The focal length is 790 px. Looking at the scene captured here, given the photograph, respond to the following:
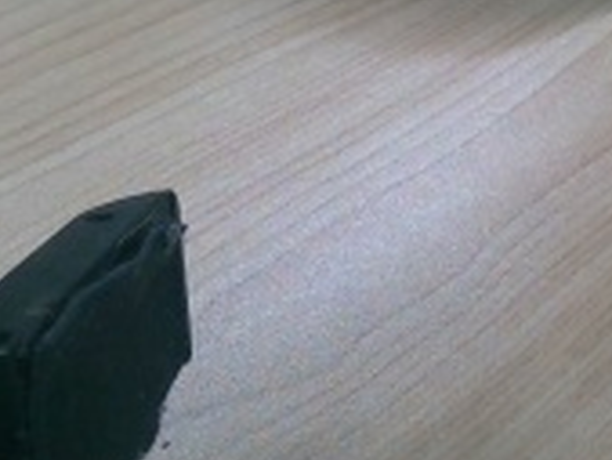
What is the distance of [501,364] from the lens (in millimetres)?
135

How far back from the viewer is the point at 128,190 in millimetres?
153

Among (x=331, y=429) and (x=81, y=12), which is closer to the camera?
(x=331, y=429)

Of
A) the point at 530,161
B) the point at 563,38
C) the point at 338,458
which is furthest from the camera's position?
the point at 563,38

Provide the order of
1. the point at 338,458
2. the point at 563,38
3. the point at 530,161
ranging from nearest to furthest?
1. the point at 338,458
2. the point at 530,161
3. the point at 563,38

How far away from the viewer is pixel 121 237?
86 millimetres

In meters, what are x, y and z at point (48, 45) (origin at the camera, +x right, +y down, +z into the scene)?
(-0.053, -0.039, 0.173)

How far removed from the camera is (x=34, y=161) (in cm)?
15.6

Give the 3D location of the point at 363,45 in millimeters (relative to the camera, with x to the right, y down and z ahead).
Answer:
(13, -42, 177)

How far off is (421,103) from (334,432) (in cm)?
7.5

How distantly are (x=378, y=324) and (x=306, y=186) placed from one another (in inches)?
1.27

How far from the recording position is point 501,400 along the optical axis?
13.2 cm

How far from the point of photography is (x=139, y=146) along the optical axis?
15.9cm

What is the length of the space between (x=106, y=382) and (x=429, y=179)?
0.091 metres

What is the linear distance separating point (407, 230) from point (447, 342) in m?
0.024

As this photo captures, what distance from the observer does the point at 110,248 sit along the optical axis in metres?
0.084

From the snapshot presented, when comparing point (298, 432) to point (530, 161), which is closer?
point (298, 432)

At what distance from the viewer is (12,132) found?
160mm

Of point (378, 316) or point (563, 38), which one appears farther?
point (563, 38)

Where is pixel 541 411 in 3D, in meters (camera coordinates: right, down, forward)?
(0.040, 0.031, 0.131)

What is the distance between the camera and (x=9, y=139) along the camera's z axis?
15.9 centimetres

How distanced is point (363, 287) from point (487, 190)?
34mm
